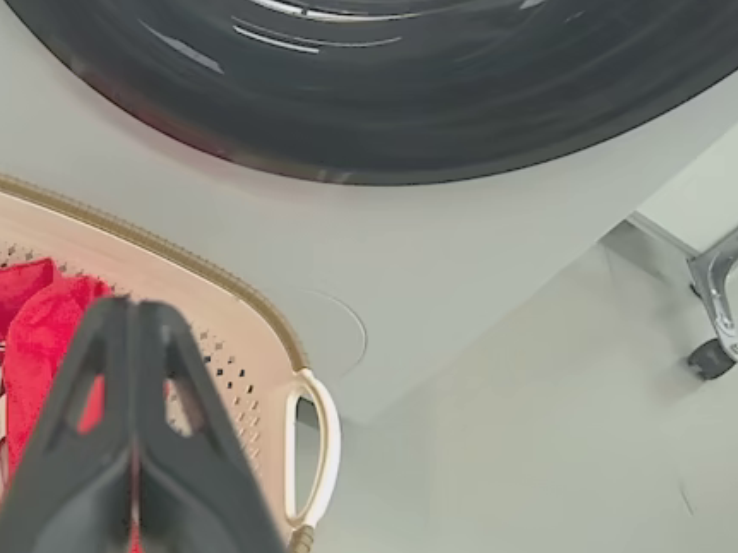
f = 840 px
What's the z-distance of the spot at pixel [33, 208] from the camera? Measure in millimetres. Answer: 479
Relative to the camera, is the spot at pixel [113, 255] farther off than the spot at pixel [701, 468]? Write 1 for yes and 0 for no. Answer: 0
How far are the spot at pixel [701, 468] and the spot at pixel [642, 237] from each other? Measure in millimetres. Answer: 460
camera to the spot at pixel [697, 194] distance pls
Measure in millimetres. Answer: 1257
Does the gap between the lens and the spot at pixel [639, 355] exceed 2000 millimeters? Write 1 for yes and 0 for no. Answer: 0
